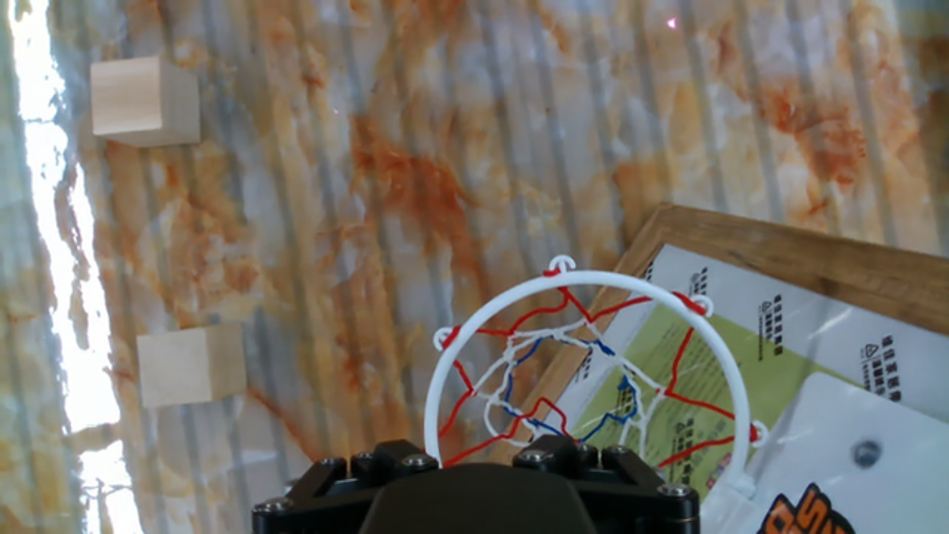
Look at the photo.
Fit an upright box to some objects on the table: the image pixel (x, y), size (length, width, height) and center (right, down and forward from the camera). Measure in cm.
- wooden cube: [206, 364], [6.5, 5.8, 6.3], [-23.2, 8.0, 56.6] cm
- wooden cube: [151, 101], [7.1, 6.6, 6.5], [-27.4, -13.3, 57.2] cm

